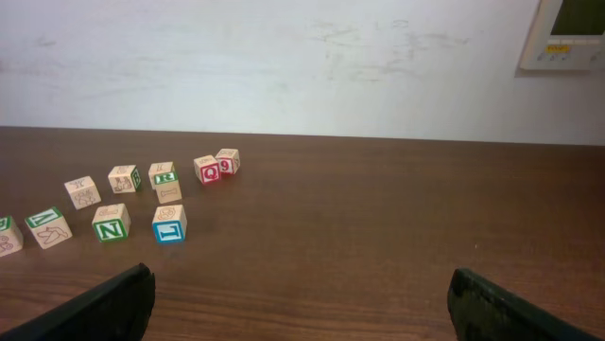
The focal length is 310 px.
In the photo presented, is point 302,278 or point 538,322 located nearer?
point 538,322

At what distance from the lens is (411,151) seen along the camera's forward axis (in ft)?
1.866

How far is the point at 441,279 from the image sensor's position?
1.015 ft

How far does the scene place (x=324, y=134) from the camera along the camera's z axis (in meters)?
0.632

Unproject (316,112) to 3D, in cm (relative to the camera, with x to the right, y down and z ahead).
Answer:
(3.3, -11.4, 61.2)

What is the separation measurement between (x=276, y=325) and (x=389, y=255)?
146 mm

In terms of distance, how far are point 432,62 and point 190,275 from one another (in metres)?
0.516

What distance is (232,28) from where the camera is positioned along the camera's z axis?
1.789ft

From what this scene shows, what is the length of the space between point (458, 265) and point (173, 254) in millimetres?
311

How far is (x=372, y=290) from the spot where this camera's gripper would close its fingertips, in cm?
23.1

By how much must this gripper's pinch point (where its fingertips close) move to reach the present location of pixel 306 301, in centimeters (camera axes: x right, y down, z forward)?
(0.7, 8.9, 19.3)

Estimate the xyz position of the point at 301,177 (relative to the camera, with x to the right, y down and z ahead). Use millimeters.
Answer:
(2, 13, 484)

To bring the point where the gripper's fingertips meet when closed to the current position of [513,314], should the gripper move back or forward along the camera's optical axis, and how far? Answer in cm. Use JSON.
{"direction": "back", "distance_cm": 2.8}

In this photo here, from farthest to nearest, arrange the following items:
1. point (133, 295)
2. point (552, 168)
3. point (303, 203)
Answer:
point (552, 168)
point (303, 203)
point (133, 295)

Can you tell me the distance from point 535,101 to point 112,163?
771 mm

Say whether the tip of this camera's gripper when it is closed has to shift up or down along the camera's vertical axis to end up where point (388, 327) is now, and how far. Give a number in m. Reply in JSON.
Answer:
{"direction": "down", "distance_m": 0.102}

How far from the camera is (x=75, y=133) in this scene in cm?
64.4

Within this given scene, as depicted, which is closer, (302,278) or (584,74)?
(302,278)

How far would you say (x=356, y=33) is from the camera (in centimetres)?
53.3

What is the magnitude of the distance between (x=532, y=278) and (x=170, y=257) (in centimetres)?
38.2

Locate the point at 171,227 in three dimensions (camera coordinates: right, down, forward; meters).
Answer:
(-0.145, 0.066, 0.346)

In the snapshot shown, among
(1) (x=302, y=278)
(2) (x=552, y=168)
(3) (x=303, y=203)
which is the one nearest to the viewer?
(1) (x=302, y=278)

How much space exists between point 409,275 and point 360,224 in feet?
0.289

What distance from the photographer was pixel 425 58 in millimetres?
545

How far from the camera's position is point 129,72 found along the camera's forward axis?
600 mm

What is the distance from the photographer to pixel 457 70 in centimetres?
55.1

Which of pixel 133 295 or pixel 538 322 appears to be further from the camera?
pixel 133 295
